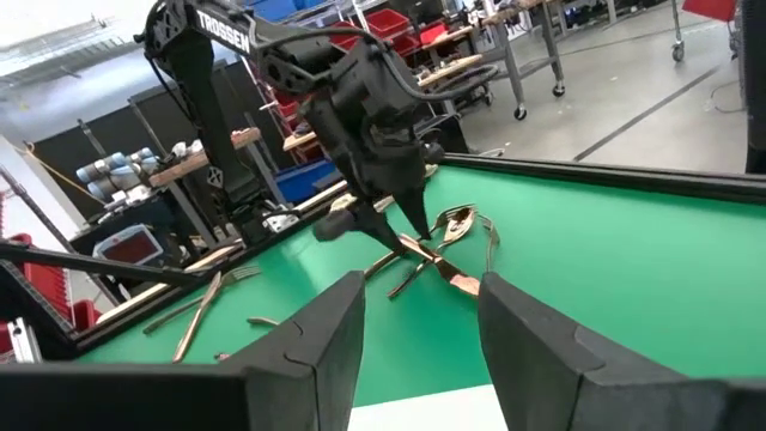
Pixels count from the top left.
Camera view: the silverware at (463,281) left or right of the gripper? right
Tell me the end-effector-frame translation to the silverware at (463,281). right by 6.7 cm, down by 13.8 cm, forward by 24.0 cm
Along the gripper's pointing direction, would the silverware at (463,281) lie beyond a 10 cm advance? yep
